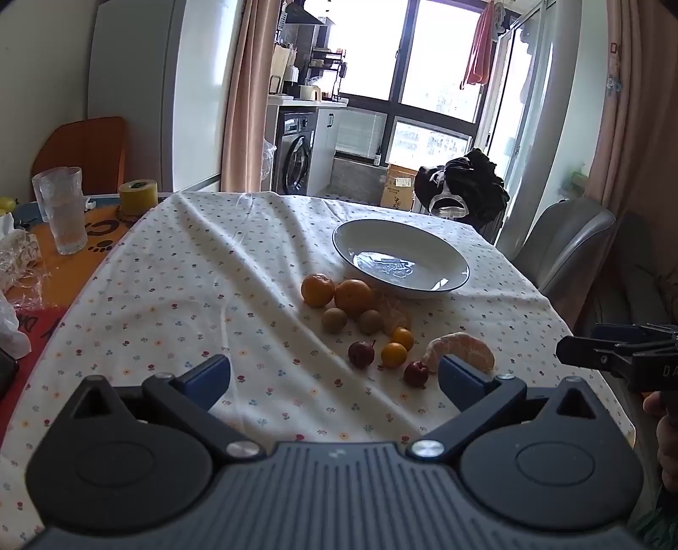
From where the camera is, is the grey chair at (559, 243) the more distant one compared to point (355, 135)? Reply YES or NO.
NO
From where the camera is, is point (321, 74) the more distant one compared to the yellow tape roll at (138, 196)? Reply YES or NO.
YES
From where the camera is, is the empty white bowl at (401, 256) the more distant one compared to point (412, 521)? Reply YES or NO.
YES
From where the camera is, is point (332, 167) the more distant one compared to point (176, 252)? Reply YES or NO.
YES
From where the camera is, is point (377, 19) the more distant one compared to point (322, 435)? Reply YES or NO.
YES
